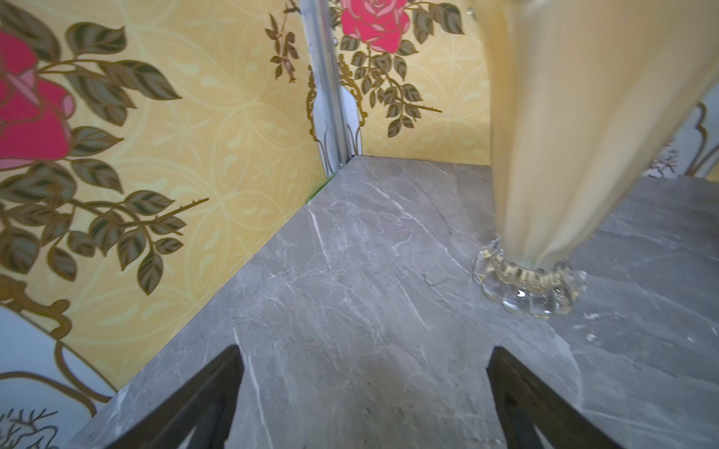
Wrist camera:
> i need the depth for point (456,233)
0.33 metres
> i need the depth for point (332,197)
0.44 metres
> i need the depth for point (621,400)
0.17 metres
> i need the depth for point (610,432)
0.16 metres
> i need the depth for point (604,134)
0.13 metres
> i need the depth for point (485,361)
0.20 metres
